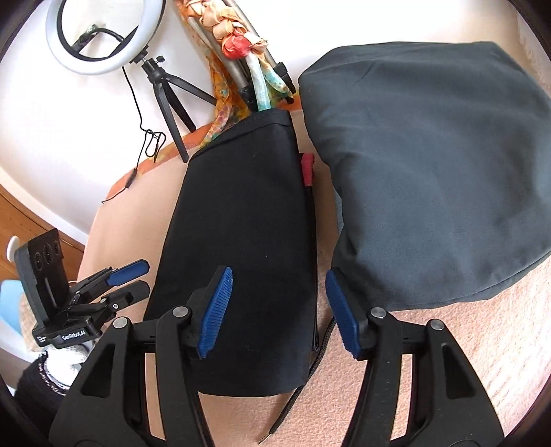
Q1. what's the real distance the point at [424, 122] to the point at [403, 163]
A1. Approximately 0.042m

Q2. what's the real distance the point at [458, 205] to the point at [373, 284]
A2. Approximately 0.059m

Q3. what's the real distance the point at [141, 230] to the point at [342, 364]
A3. Approximately 0.355m

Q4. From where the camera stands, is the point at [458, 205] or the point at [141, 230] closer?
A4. The point at [458, 205]

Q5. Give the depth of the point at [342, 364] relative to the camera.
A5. Approximately 0.121m

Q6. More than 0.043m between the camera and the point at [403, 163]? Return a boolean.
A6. True

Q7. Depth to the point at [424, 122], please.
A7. Approximately 0.101m

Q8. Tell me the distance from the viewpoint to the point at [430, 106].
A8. Approximately 0.103m

